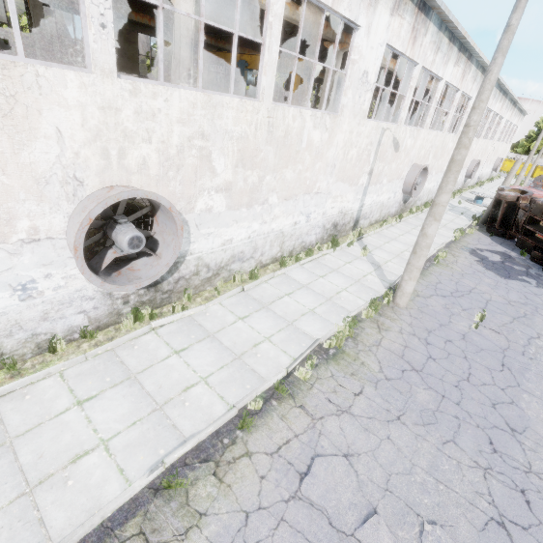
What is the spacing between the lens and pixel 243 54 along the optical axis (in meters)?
17.0

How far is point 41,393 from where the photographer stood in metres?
6.04

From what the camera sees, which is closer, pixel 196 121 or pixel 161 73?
pixel 161 73

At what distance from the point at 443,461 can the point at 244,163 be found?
820cm

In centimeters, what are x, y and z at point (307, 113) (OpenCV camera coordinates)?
(116, -499, 952)

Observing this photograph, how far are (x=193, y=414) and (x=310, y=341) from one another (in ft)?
11.4

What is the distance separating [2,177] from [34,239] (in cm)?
115

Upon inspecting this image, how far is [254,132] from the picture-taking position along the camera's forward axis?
832cm

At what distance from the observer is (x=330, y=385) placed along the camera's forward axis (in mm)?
7113

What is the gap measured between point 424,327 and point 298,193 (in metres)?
6.14

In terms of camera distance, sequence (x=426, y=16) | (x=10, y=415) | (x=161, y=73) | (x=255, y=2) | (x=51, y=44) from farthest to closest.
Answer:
1. (x=51, y=44)
2. (x=426, y=16)
3. (x=255, y=2)
4. (x=161, y=73)
5. (x=10, y=415)

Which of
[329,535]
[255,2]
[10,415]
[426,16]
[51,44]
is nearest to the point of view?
[329,535]

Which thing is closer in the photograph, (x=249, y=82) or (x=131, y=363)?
(x=131, y=363)

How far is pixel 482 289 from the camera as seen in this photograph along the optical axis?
12503mm

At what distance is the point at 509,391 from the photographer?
767 centimetres

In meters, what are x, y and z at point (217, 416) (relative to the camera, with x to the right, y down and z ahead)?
(-1.01, 2.77, 6.08)

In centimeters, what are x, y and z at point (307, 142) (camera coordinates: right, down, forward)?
(123, -433, 1014)

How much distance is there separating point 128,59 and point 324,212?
62.0ft

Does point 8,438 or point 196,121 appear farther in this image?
point 196,121

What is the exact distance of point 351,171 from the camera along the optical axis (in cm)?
1314

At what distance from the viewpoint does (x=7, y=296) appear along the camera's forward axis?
585 centimetres

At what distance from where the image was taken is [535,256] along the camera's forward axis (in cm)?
1610

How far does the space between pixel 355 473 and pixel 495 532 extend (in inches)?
89.9
